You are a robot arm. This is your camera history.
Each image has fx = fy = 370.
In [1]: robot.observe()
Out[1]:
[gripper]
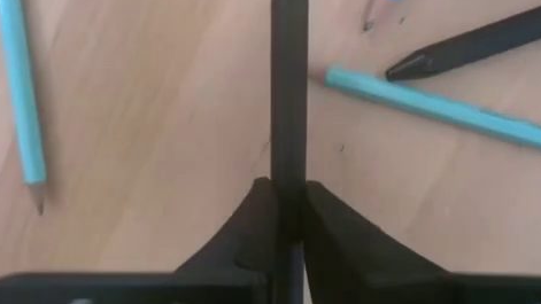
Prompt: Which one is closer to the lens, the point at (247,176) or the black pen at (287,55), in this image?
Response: The black pen at (287,55)

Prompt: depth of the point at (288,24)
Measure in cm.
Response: ~9.0cm

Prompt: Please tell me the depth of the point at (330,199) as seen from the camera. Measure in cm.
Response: ~9.3cm

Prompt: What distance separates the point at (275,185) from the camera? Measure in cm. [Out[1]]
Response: ~10.0cm

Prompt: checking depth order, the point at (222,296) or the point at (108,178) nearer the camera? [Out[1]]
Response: The point at (222,296)

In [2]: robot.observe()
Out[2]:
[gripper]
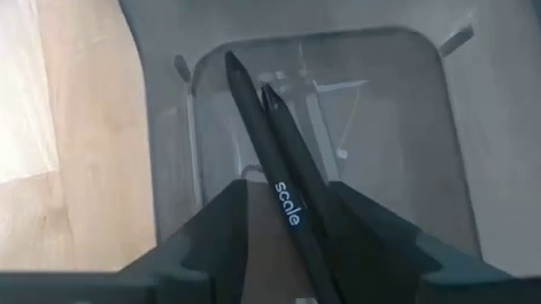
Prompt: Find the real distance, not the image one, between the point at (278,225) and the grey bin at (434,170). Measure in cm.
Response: ~7.2cm

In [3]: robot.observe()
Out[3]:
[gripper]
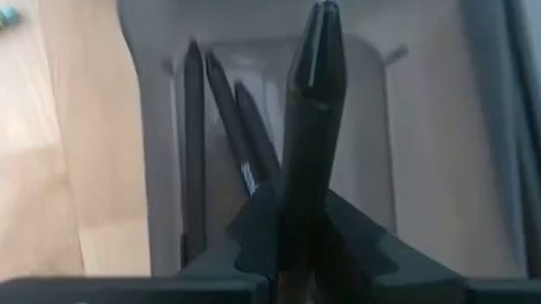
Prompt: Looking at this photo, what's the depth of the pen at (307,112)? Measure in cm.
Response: ~6.6cm

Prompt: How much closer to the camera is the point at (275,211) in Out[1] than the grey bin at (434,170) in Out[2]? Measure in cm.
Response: 8.1cm

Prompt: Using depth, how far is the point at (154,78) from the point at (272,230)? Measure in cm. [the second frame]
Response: ~8.7cm

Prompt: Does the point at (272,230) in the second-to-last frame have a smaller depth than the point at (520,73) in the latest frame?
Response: Yes

